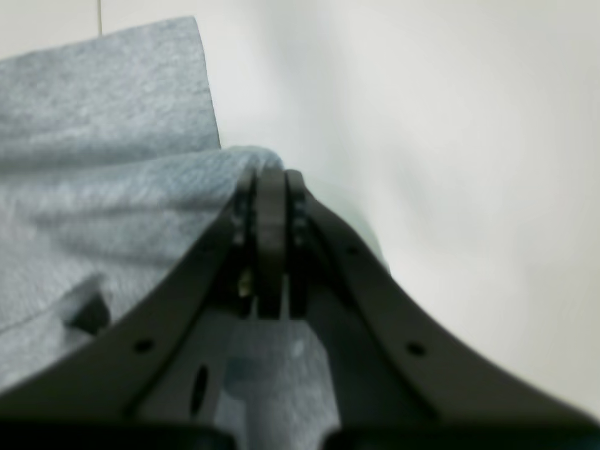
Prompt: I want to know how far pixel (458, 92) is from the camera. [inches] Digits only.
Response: 8.2

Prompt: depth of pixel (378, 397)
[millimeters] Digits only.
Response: 63

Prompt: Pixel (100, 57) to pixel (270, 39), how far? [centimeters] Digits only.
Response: 10.1

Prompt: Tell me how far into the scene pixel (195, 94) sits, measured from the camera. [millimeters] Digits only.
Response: 195

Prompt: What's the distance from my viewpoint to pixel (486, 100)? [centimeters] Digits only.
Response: 20.9

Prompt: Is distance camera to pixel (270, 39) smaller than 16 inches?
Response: Yes

